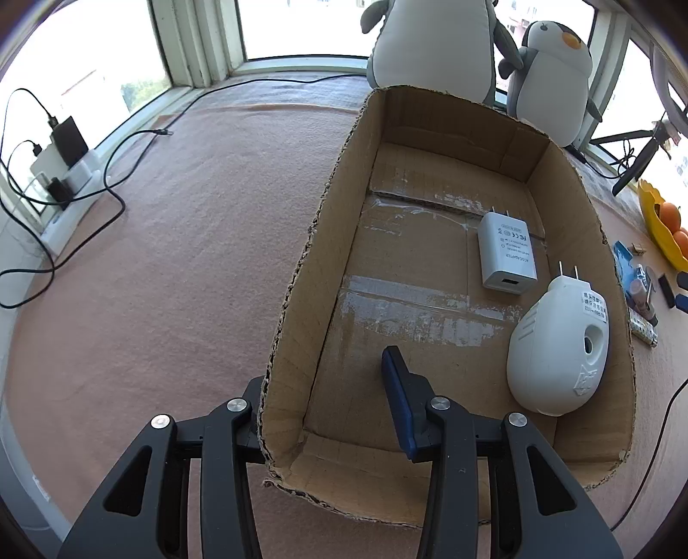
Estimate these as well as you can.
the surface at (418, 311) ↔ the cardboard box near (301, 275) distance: 0.08 metres
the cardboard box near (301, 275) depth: 0.09 metres
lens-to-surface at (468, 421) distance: 0.07 metres
